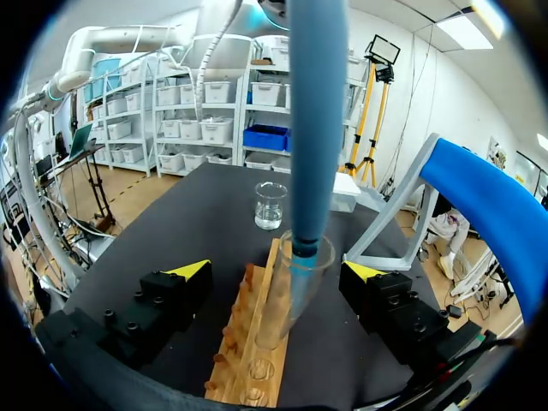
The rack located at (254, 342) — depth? Looks like 118 millimetres.
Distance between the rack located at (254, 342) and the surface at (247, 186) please roughly 459 millimetres
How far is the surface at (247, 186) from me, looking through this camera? 540 millimetres or so.
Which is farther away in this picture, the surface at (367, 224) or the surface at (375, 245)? The more distant is the surface at (367, 224).
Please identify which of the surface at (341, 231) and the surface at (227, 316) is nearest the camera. The surface at (227, 316) is the nearer one.
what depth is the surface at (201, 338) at Maybe 169 millimetres.
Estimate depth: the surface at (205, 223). 372 millimetres or so.
